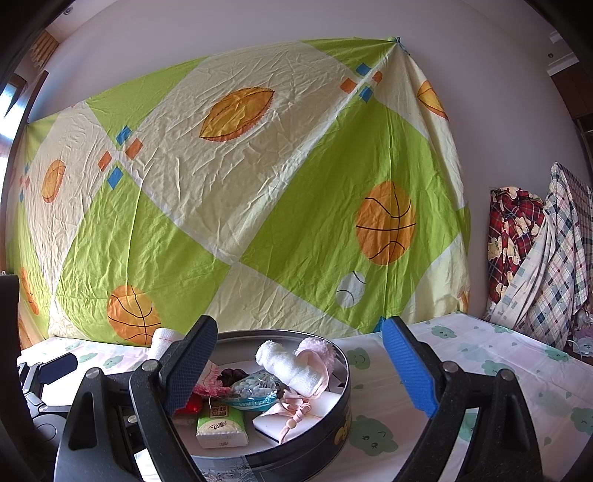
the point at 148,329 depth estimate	15.3 in
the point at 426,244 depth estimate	16.9 in
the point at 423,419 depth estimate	6.8 in
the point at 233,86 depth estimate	14.3 in
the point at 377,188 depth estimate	16.4 in
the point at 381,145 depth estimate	16.3 in
